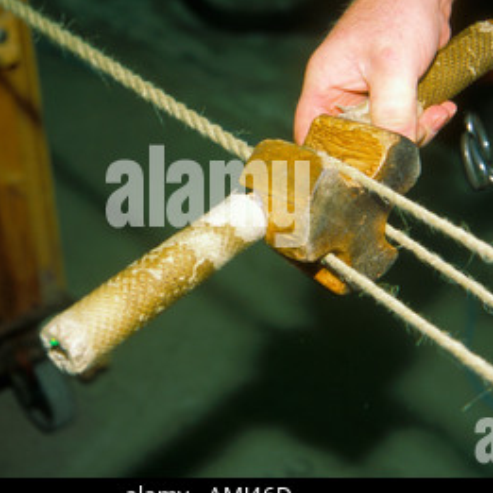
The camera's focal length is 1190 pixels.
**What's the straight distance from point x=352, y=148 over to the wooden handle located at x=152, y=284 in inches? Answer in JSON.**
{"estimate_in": 6.1}

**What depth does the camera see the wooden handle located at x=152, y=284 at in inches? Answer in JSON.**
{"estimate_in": 25.9}

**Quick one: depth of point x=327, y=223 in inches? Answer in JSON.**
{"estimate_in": 27.6}

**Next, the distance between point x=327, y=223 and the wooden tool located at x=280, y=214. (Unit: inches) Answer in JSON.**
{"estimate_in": 1.2}

